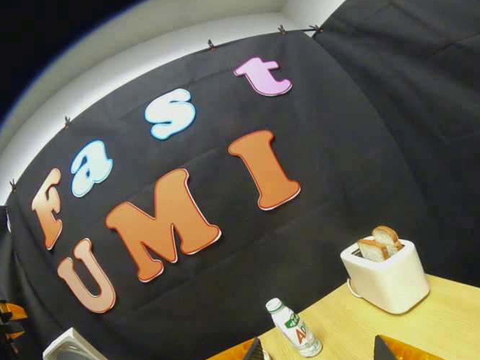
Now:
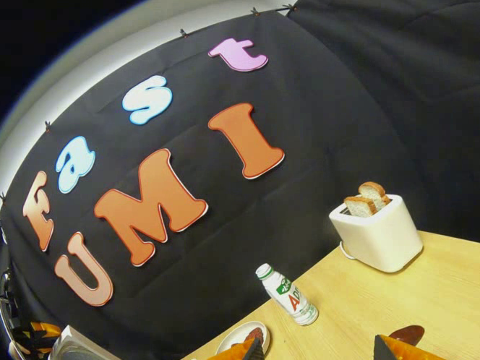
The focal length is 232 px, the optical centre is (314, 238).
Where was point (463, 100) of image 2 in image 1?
[479, 142]
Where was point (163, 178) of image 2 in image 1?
[179, 199]
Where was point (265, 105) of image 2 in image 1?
[286, 134]
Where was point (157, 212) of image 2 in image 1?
[170, 232]
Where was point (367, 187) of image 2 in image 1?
[381, 231]
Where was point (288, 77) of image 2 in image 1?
[309, 105]
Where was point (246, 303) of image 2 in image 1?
[249, 330]
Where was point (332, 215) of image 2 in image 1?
[343, 255]
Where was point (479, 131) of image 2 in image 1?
out of view
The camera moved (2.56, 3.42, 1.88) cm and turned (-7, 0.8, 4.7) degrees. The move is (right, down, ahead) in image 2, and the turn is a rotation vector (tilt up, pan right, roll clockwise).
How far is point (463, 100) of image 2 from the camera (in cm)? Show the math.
Match in image 1: (479, 142)
Lens distortion: too large to triangulate
Depth ≈ 49.6 cm
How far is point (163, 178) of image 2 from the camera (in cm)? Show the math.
Match in image 1: (179, 199)
Lens distortion: too large to triangulate
Depth ≈ 62.2 cm
